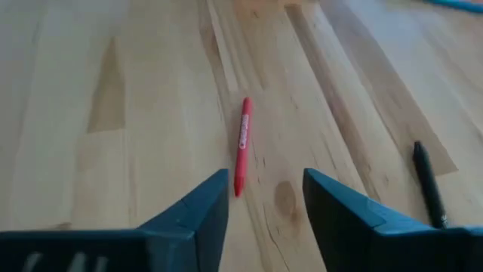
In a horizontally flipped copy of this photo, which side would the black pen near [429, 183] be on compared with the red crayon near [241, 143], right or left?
left

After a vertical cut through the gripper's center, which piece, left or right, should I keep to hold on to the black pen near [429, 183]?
right

